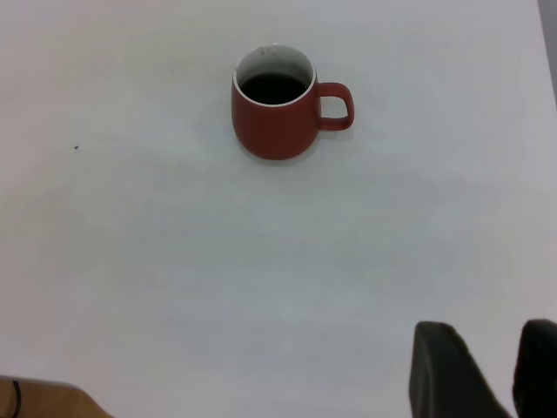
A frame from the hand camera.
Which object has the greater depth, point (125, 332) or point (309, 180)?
point (309, 180)
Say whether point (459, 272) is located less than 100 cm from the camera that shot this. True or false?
true
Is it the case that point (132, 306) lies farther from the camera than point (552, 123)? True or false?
false
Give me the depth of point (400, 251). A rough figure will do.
53 cm
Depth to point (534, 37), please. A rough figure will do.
67 cm
